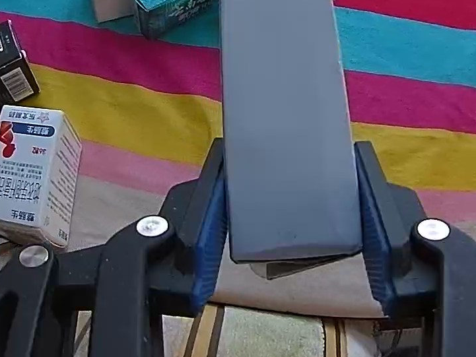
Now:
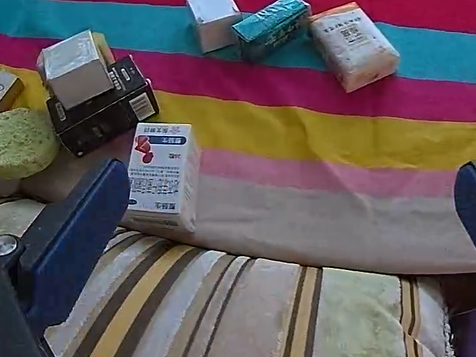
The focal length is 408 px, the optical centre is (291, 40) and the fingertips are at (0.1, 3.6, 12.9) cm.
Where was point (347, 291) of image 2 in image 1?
[254, 351]
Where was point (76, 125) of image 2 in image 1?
out of view
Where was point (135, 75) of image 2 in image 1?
[9, 45]
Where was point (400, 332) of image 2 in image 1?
out of view
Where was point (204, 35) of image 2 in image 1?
[98, 0]
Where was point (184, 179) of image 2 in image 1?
[50, 181]
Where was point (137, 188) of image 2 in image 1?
out of view
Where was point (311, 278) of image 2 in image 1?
[209, 322]
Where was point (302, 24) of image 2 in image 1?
out of view
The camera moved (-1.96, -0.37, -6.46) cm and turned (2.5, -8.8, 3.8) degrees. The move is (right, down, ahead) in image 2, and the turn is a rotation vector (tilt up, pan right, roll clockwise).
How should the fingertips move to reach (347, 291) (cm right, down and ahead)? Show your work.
Same point in image 1: (254, 351)
Lens distortion: too large to triangulate
Depth by eye ≈ 20.4 cm
Right of the camera ≈ 3.3 cm
Down from the camera ≈ 14.6 cm
Offset = (right, down, depth) - fingertips = (3.3, 14.6, 20.4) - (0.1, 3.6, 12.9) = (3.2, 11.0, 7.5) cm
Between the fingers? no
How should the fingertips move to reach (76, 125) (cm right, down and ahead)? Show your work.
Same point in image 1: out of view, so can't triangulate
Depth by eye ≈ 27.0 cm
Right of the camera ≈ -16.1 cm
Down from the camera ≈ 6.3 cm
Offset = (right, down, depth) - fingertips = (-16.1, 6.3, 27.0) - (0.1, 3.6, 12.9) = (-16.2, 2.7, 14.1) cm
Between the fingers? no
